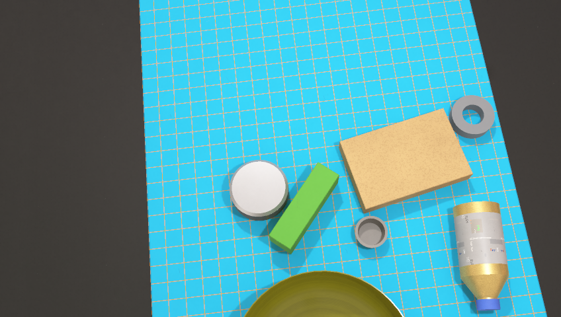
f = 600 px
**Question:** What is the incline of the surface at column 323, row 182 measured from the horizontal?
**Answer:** 0 deg

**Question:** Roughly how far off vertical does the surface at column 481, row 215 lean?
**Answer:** 85 deg

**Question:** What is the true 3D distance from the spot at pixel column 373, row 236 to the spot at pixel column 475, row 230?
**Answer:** 141 millimetres

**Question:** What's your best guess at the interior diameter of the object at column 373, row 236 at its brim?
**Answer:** 38 millimetres

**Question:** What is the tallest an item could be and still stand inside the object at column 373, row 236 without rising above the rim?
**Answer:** 17 millimetres

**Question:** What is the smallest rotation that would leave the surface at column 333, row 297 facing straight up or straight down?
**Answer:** 33 deg

